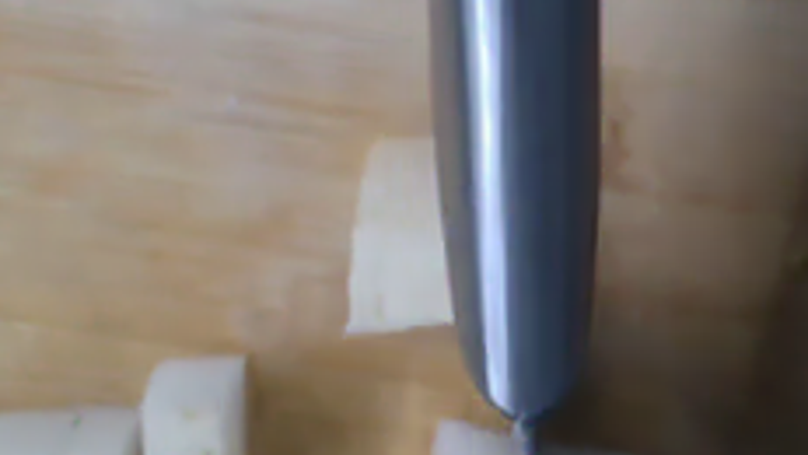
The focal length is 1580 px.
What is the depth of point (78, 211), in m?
0.273
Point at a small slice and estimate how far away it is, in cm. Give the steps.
Location: (194, 393)
Edges: (145, 441), (243, 441)
Size in the image = 243 − 145 = 98 px
Actual size ≈ 1.5 cm
Distance = focal length × actual size / size in the image = 1580 × 1.5 / 98 = 24.2 cm
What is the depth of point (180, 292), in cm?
27.3
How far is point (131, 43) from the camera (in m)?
0.270
